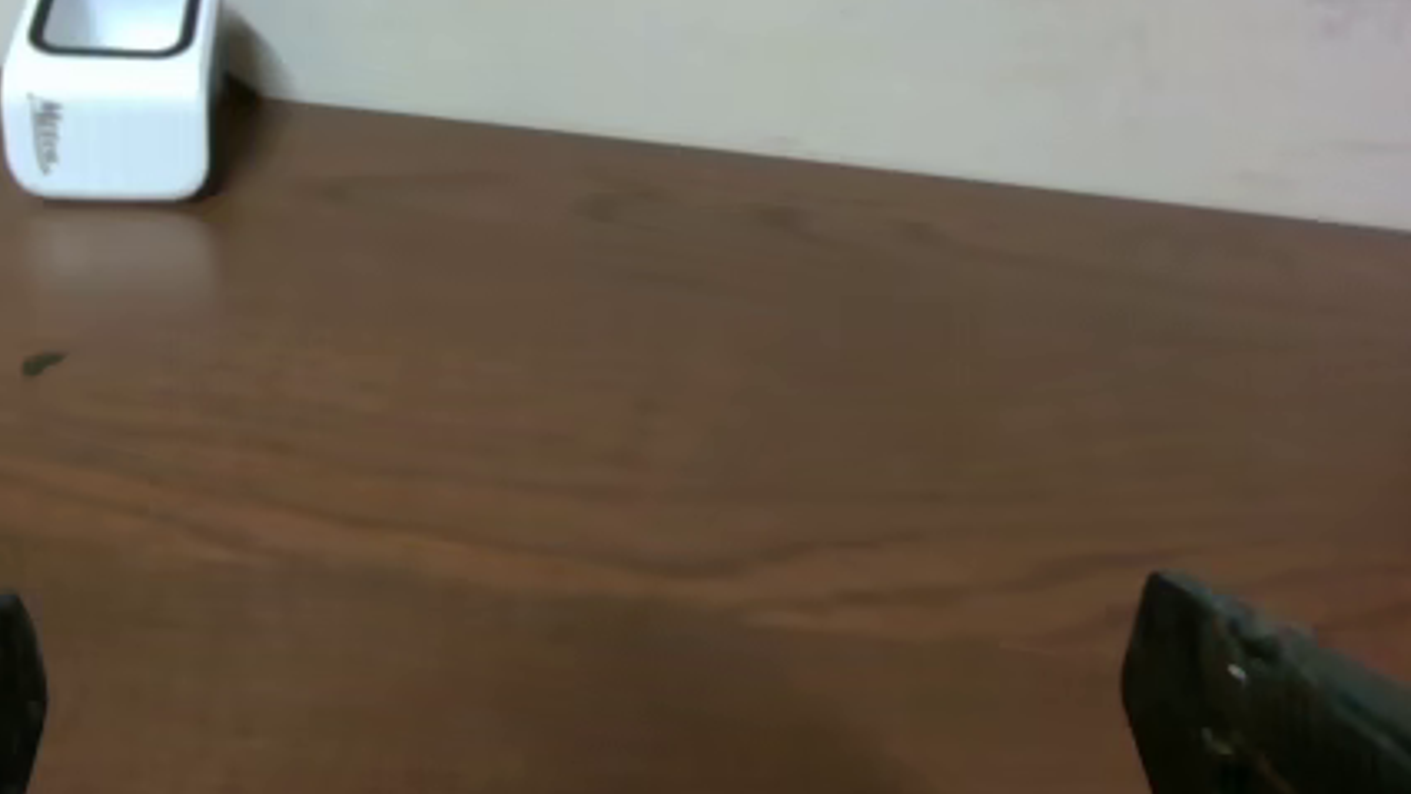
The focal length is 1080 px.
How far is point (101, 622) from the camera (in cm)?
29.4
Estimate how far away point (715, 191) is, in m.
0.56
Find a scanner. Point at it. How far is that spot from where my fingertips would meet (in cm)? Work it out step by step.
Where the fingertips would meet: at (562, 680), depth ≈ 9.5 cm
Scanner: at (111, 71), depth ≈ 45.8 cm
Ahead = object depth − fingertip depth = 45.8 − 9.5 = 36.3 cm
Right of the fingertips ≈ -19.3 cm
Down from the fingertips ≈ -12.6 cm
Straight-line distance = √(ahead² + right² + down²) = √(36.3² + (-19.3)² + (-12.6)²) = 43.0 cm
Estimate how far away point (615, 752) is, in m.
0.28
